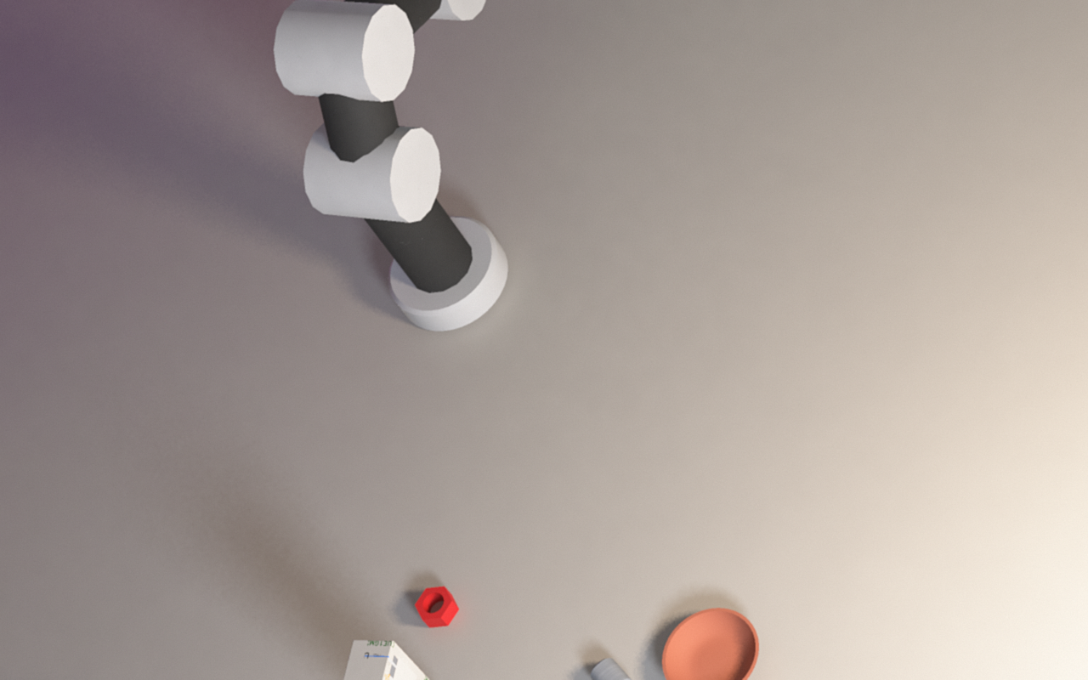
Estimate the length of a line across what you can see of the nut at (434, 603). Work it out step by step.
True size ≈ 4.0 cm
Edges: (427, 588), (446, 626)
Size in the image = sqrt((446 - 427)^2 + (626 - 588)^2) = 42 px
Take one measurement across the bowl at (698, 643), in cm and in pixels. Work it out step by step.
True size ≈ 8.2 cm
Edges: (665, 643), (758, 643)
Size in the image = 758 - 665 = 93 px
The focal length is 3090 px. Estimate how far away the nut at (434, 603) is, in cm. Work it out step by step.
Distance = focal length * true size / size in the image = 3090 * 4.0 / 42 = 294.3 cm
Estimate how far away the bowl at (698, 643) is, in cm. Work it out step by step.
Distance = focal length * true size / size in the image = 3090 * 8.2 / 93 = 272.5 cm
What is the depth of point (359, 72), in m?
2.73
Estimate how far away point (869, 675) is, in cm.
259.9
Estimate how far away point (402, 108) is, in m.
3.14
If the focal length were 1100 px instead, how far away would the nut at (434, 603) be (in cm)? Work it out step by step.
Distance = focal length * true size / size in the image = 1100 * 4.0 / 42 = 104.8 cm
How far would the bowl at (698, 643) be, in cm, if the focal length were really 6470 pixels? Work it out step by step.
Distance = focal length * true size / size in the image = 6470 * 8.2 / 93 = 570.5 cm
